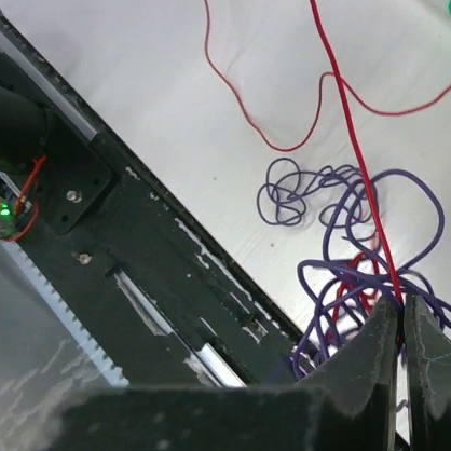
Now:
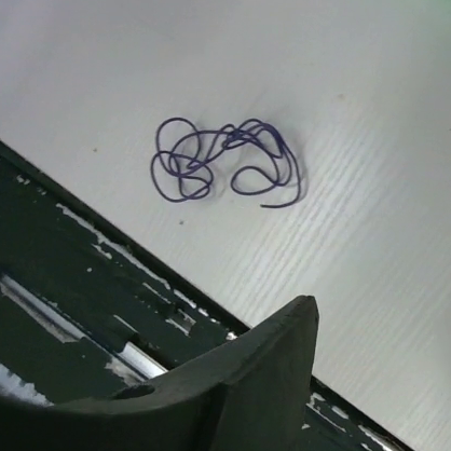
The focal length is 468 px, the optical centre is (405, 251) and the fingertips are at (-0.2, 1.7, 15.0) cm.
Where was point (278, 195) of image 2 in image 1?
[358, 231]
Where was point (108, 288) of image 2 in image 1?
[200, 293]
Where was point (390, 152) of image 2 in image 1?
out of view
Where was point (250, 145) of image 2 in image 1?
[341, 186]
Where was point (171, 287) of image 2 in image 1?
[252, 299]
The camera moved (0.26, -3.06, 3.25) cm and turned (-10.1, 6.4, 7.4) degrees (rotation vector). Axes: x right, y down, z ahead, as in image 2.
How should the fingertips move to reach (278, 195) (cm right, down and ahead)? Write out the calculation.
Same point in image 1: (358, 231)
Lens distortion: small
Corrected for the turn = (358, 231) rotated by (10.1, -6.4, -7.4) degrees = (295, 156)
Parallax in y = 156 - 195 = -39 px
Pixels from centre = 156 - 251 = -95 px
Depth = (focal length * move down - pixels from centre * move ahead) / parallax = (468 * (-3.06) - (-95) * 3.25) / (-39) = (-1432.08 - (-308.75)) / (-39) = -1123.33 / (-39) = 28.8 cm
Right of the camera = (x - centre x) * depth / focal length = (278 - 405) * 28.8 / 468 = -7.8 cm
Down from the camera = (y - centre y) * depth / focal length = (195 - 251) * 28.8 / 468 = -3.4 cm
Offset = (right, down, depth) - fingertips = (-7.8, -3.4, 28.8) - (-0.2, 1.7, 15.0) = (-7.6, -5.1, 13.8) cm
Between the fingers? no
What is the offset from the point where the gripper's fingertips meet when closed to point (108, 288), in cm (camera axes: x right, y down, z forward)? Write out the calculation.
Same point in image 1: (200, 293)
Lens distortion: small
Corrected for the turn = (200, 293) rotated by (10.1, -6.4, -7.4) degrees = (138, 241)
Parallax in y = 241 - 288 = -47 px
Pixels from centre = 241 - 251 = -10 px
Depth = (focal length * move down - pixels from centre * move ahead) / parallax = (468 * (-3.06) - (-10) * 3.25) / (-47) = (-1432.08 - (-32.5)) / (-47) = -1399.58 / (-47) = 29.8 cm
Right of the camera ≈ -19.1 cm
Down from the camera ≈ 2.4 cm
Offset = (right, down, depth) - fingertips = (-19.1, 2.4, 29.8) - (-0.2, 1.7, 15.0) = (-18.9, 0.7, 14.8) cm
Between the fingers? no
